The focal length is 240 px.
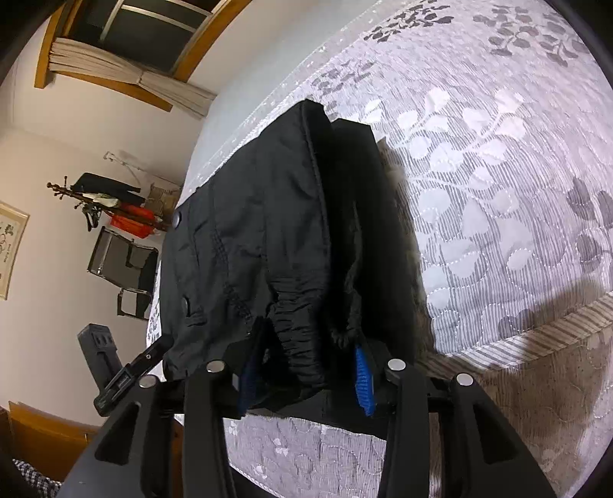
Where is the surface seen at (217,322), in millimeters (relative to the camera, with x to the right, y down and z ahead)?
(-67, 48, 168)

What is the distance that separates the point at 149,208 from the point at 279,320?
8.513 ft

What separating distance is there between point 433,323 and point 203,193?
0.648 ft

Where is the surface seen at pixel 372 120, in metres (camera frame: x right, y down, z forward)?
(0.063, -0.132, 0.186)

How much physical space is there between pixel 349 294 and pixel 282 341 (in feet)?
0.136

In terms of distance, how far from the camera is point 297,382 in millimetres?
113

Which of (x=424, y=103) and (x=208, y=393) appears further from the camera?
(x=424, y=103)

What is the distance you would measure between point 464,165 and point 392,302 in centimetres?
9.8

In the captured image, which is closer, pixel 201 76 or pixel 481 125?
pixel 481 125

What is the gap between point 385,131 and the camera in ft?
0.559

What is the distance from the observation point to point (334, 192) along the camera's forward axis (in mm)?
125

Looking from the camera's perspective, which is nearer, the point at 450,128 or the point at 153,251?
the point at 450,128

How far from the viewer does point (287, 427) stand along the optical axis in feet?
0.564

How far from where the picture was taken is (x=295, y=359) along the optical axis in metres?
0.111

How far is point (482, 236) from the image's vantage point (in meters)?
0.102

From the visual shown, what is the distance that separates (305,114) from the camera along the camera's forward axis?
0.119m

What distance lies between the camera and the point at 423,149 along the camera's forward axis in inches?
5.51
